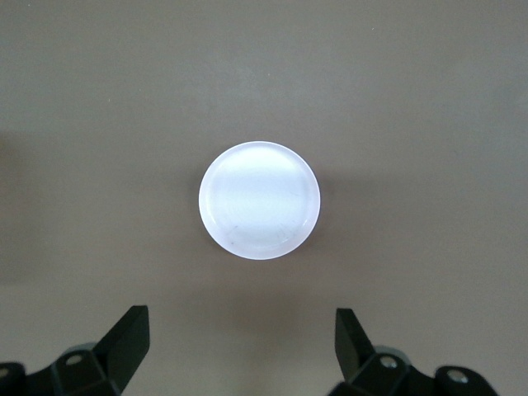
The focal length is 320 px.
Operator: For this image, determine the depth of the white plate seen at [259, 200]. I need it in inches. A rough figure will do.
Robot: The camera is 20 in from the white plate seen at [259, 200].
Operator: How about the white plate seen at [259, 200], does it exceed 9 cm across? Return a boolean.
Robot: True
